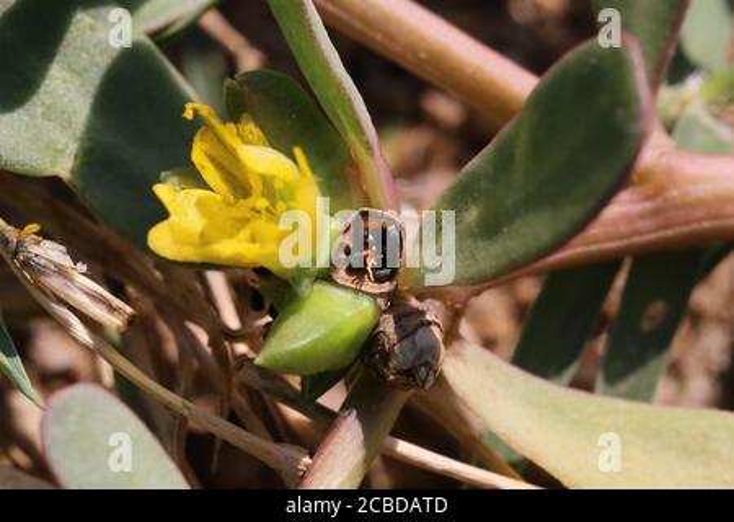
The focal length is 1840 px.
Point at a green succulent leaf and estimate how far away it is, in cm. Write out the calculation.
Pixel: (548, 163)
Endpoints: (418, 284), (636, 46)
Size in pixels = √((636 − 418)² + (284 − 46)²) = 323 px
Actual size ≈ 1.4 cm
Distance = focal length × actual size / size in pixels = 1840 × 1.4 / 323 = 8.0 cm
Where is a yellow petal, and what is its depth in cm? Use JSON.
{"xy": [214, 230], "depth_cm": 8.3}
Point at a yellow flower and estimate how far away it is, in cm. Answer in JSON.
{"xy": [234, 198], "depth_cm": 8.6}
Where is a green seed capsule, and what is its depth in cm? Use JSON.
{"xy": [320, 330], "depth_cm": 8.3}
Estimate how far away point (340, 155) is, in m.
0.088
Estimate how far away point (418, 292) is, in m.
0.089
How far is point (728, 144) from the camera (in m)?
0.108
